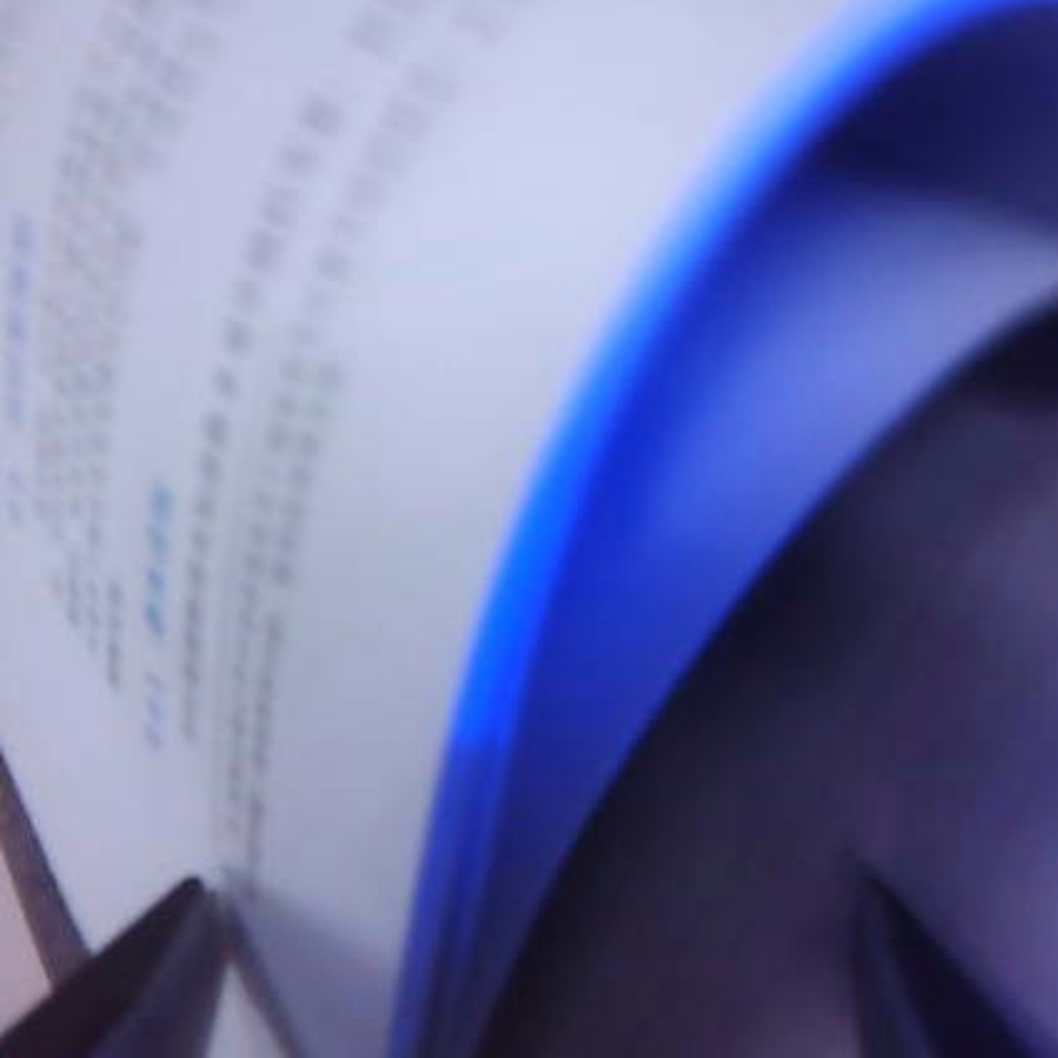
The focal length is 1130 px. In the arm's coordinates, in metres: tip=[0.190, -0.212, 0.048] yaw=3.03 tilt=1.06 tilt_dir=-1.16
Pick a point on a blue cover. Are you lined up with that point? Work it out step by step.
Blue cover: pixel (646, 586)
Where the gripper would land if lowered straight down: (528, 916)
Gap right in the picture ≈ 0.025 m
Gap up in the picture ≈ 0.022 m
Picture right, in the arm's axes = (cos(yaw), sin(yaw)) = (cos(3.03), sin(3.03)) = (-0.994, 0.111)
Picture up, in the arm's axes = (-sin(yaw), cos(yaw)) = (-0.111, -0.994)
Move = gap right × picture right + gap up × picture up = 0.025 × (-0.994, 0.111) + 0.022 × (-0.111, -0.994) = (-0.027, -0.019) m
New position = tip + move = (0.190, -0.212) + (-0.027, -0.019) = (0.163, -0.231) m
Distance to move = √((-0.027)² + (-0.019)²) = 0.033 m
Lined up (within 0.02 m)? 0.033 ≥ 0.02, so no
